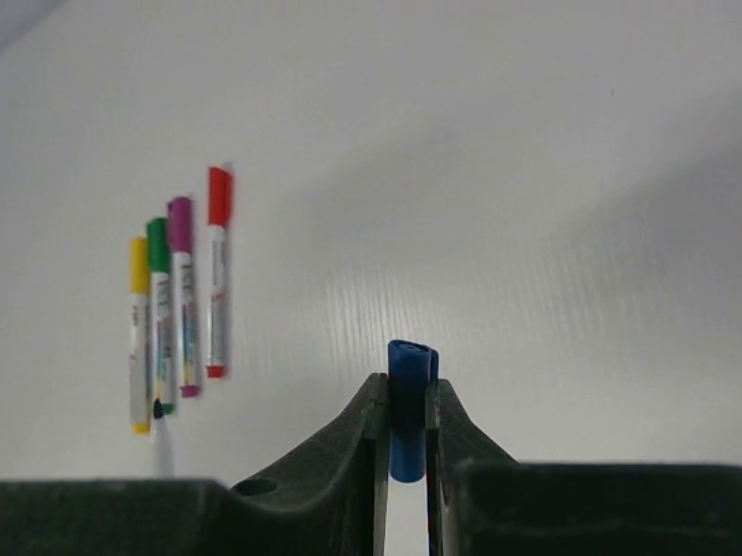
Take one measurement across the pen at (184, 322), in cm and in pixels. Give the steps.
Real size: about 13.8 cm
Edge pixels: (178, 197), (188, 396)
Apparent size = sqrt((188 - 178)^2 + (396 - 197)^2) = 199 px
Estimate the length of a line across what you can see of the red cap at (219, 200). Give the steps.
Real size: about 3.8 cm
Edge pixels: (219, 224), (221, 168)
Apparent size = sqrt((221 - 219)^2 + (224 - 168)^2) = 56 px
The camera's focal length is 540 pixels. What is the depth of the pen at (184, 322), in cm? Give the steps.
Depth = focal length * real size / apparent size = 540 * 13.8 / 199 = 37.4 cm
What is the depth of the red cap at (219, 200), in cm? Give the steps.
Depth = focal length * real size / apparent size = 540 * 3.8 / 56 = 36.6 cm
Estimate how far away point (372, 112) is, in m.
0.316
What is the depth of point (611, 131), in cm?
25.2
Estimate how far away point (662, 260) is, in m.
0.236
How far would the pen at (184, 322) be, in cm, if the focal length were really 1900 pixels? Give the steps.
Depth = focal length * real size / apparent size = 1900 * 13.8 / 199 = 131.8 cm
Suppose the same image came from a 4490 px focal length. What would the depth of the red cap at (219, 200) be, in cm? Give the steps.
Depth = focal length * real size / apparent size = 4490 * 3.8 / 56 = 304.7 cm
